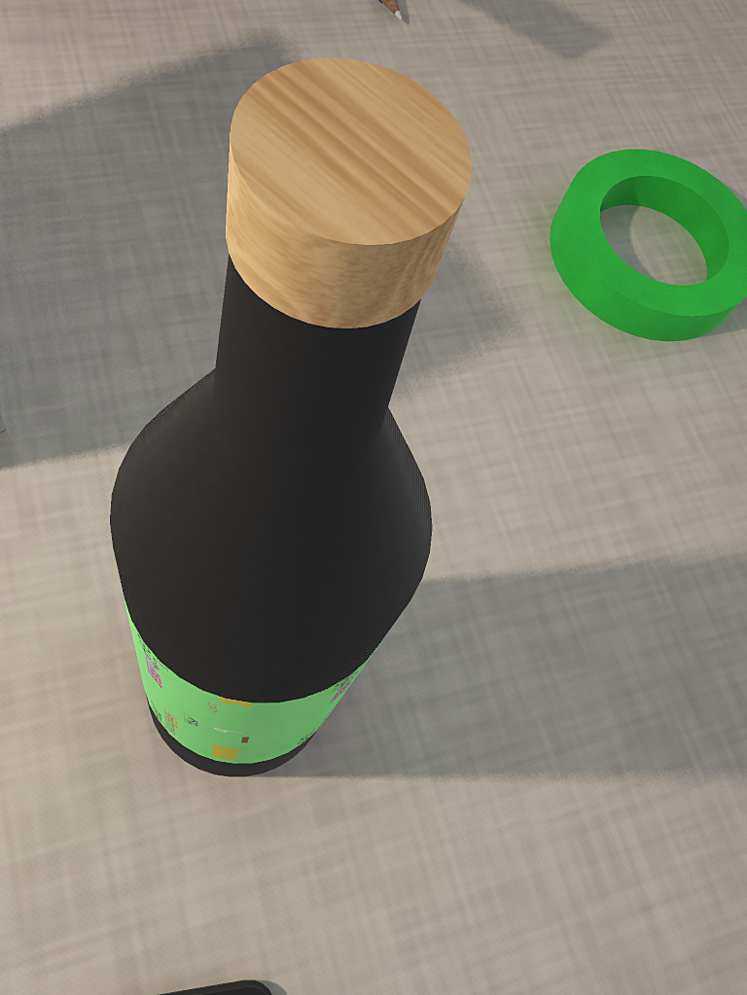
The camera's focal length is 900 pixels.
Does the camera see the bottle at (289, 434) at a greater distance than point (188, 756)? True or false? Answer: False
Range to point (349, 701)? Round it. Answer: 39 centimeters
How far does the camera sit from point (363, 158)? Round it. Answer: 11 centimeters
Is point (318, 699) further away from the camera than point (575, 269)? True or false? Answer: False
Based on this photo, what's the distance between point (168, 810) and the bottle at (289, 434)? Round it. Answer: 26 centimeters
